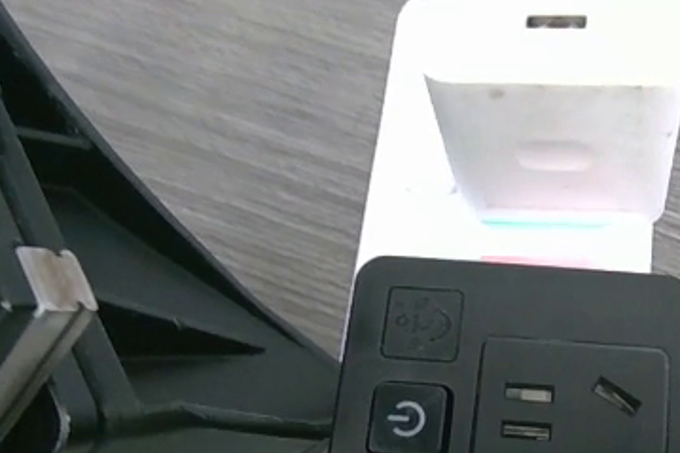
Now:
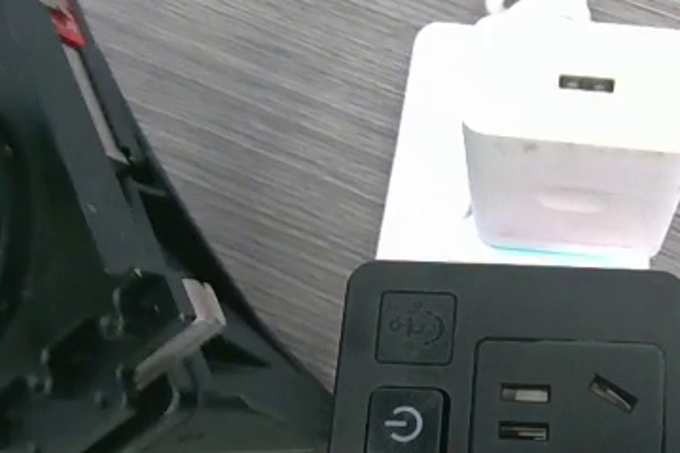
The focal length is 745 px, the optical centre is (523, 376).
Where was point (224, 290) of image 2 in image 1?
moved
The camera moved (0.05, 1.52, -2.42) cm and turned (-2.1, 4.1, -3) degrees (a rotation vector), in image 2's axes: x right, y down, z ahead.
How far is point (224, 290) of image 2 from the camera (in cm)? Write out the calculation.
Match in image 1: it moved, so can't triangulate
Estimated depth ≈ 19.1 cm
